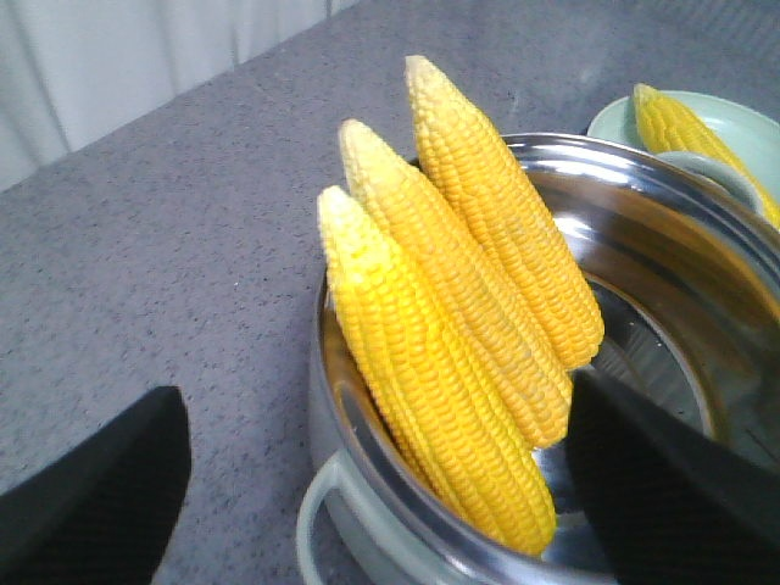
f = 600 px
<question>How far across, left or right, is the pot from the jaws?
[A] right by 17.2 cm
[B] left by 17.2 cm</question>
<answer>[A] right by 17.2 cm</answer>
